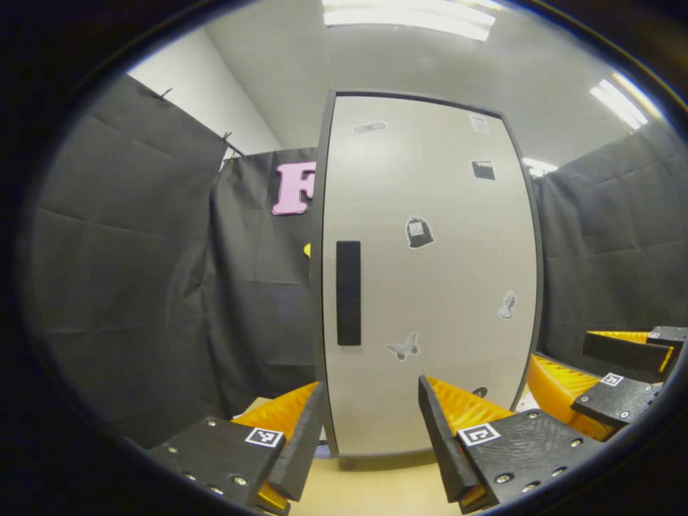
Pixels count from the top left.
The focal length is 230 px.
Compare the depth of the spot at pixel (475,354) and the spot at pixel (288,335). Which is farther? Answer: The spot at pixel (288,335) is the more distant one.
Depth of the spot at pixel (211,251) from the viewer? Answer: The depth is 983 mm.
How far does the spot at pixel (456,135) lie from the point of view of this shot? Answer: That's 326 mm.
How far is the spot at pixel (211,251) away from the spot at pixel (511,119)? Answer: About 2739 mm, straight-line.
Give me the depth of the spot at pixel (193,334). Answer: About 810 mm from the camera.
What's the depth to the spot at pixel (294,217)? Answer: I'd say 1070 mm.
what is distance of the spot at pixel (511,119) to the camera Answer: Estimated at 1386 mm.
